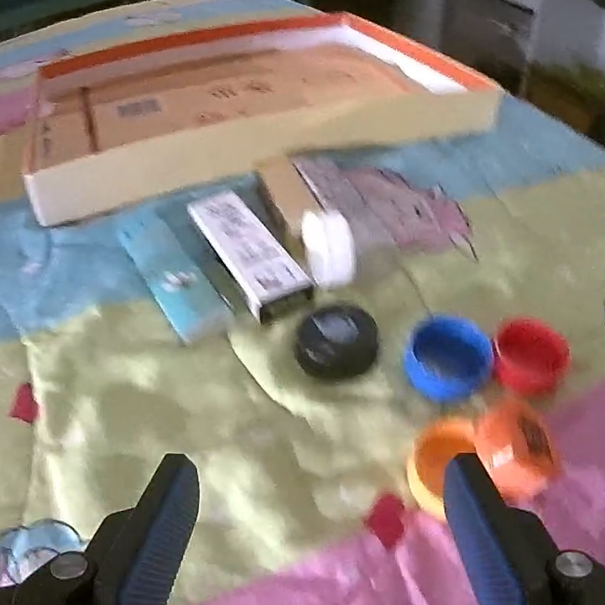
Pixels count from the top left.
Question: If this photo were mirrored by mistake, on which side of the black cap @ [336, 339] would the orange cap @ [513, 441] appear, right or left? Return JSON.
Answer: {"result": "left"}

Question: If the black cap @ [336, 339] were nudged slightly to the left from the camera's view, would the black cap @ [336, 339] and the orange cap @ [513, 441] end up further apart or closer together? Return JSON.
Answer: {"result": "further apart"}

